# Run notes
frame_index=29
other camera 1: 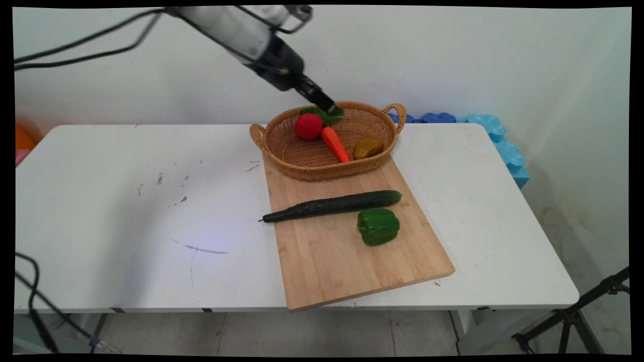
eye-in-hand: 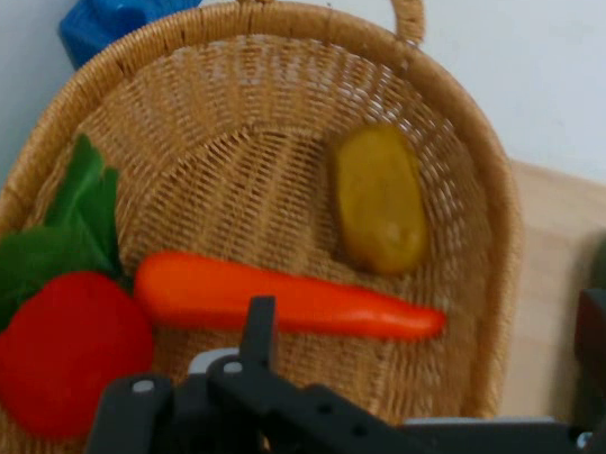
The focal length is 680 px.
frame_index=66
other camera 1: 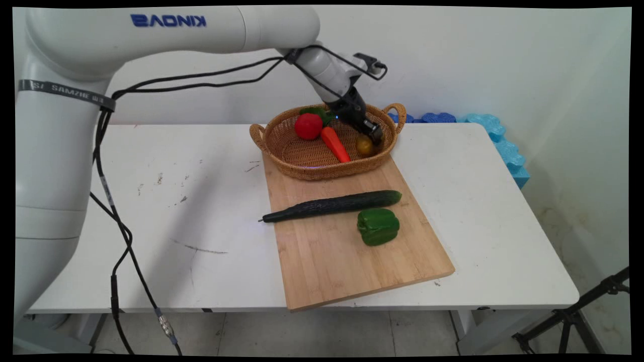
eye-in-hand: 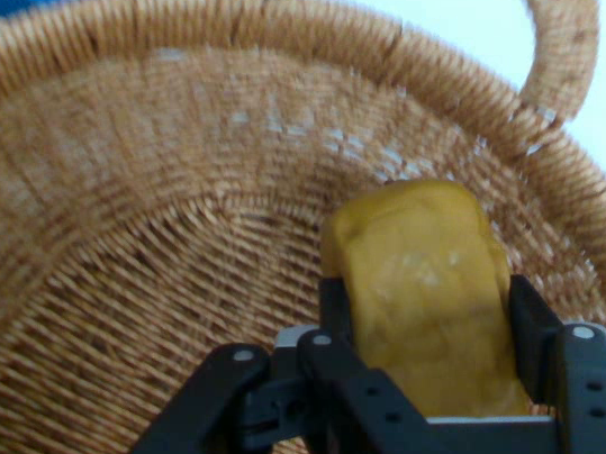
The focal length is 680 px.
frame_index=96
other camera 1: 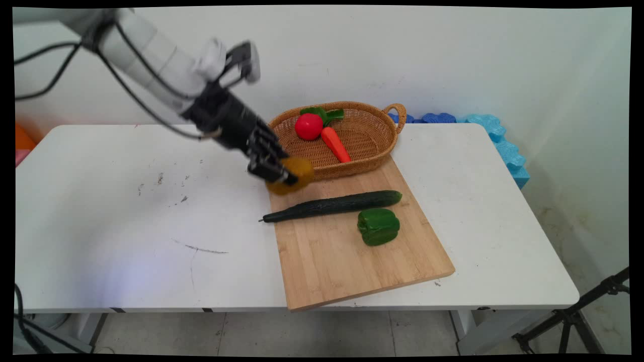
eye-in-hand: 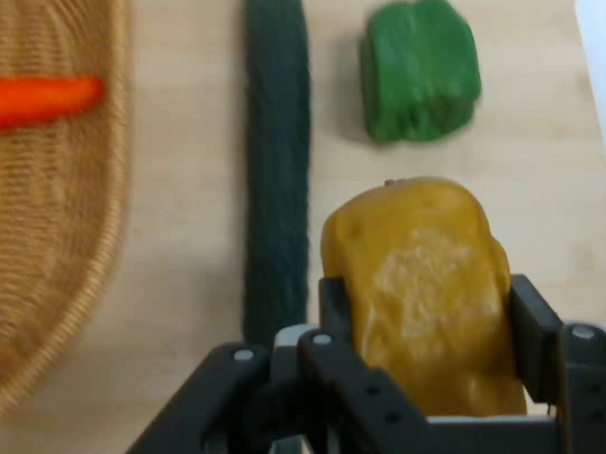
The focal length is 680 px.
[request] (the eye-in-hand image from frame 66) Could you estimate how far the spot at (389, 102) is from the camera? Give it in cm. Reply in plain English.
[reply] Somewhere near 22.3cm.
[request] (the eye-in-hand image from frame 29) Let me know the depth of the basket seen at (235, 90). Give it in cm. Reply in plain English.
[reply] 44.3cm or so.
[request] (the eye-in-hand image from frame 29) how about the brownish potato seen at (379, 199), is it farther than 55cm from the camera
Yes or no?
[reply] No
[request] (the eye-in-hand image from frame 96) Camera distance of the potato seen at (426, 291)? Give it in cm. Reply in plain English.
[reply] Close to 17.7cm.
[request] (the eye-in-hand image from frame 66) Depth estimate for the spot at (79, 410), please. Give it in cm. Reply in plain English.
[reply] Close to 23.6cm.
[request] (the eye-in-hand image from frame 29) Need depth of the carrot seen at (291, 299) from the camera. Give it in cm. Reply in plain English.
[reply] 38.0cm.
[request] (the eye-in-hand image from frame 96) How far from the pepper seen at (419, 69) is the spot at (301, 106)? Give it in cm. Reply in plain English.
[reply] Around 7.0cm, point to point.
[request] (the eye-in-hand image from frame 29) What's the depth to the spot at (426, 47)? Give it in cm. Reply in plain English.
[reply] Maybe 49.7cm.
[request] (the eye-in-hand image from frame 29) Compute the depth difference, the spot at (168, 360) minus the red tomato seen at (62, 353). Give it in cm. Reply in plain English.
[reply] 6.3cm behind.
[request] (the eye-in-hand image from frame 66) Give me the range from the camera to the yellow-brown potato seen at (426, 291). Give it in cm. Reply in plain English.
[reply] 17.5cm or so.
